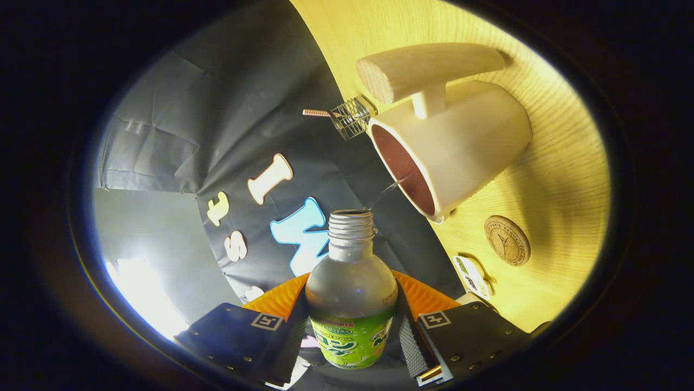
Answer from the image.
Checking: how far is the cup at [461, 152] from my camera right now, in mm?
78
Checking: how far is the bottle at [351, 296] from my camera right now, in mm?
91
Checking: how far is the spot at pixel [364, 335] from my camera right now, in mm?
90
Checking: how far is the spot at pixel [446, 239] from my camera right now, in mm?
454
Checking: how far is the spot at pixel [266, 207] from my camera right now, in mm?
834
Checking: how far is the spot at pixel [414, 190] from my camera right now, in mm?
140
